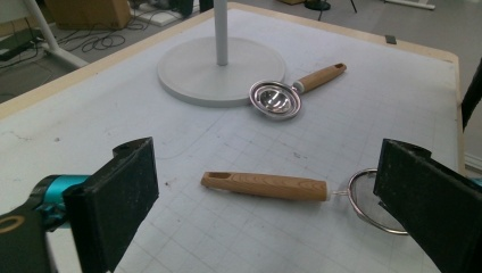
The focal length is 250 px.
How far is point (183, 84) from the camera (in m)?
0.361
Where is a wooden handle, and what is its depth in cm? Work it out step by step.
Position in the image: (263, 184)
Edges: (203, 178), (329, 192)
Apparent size = sqrt((329 - 203)^2 + (192 - 178)^2) = 127 px
Physical size ≈ 11.9 cm
Depth = focal length * physical size / apparent size = 250 * 11.9 / 127 = 23.4 cm
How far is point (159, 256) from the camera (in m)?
0.202
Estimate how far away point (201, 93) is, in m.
0.346
